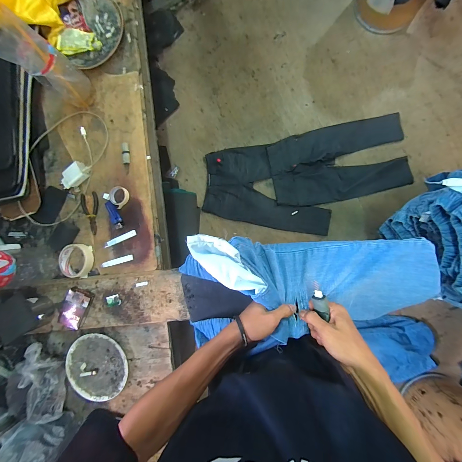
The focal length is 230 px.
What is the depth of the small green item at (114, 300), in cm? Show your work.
Opposite edges: (105, 300), (121, 300)
Real span ≈ 4.3 cm
Span in the image = 121 - 105 = 16 px
Distance from the camera = focal length * real span / span in the image = 230 * 4.3 / 16 = 61.8 cm
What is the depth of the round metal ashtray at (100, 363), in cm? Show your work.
Opposite edges: (96, 333), (96, 402)
Real span ≈ 18.2 cm
Span in the image = 402 - 333 = 69 px
Distance from the camera = focal length * real span / span in the image = 230 * 18.2 / 69 = 60.7 cm
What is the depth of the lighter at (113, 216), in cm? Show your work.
Opposite edges: (109, 201), (119, 228)
Real span ≈ 8.0 cm
Span in the image = sqrt((119 - 109)^2 + (228 - 201)^2) = 29 px
Distance from the camera = focal length * real span / span in the image = 230 * 8.0 / 29 = 63.4 cm
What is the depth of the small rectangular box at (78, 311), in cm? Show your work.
Opposite edges: (82, 289), (66, 329)
Real span ≈ 11.2 cm
Span in the image = sqrt((82 - 66)^2 + (329 - 289)^2) = 43 px
Distance from the camera = focal length * real span / span in the image = 230 * 11.2 / 43 = 59.9 cm
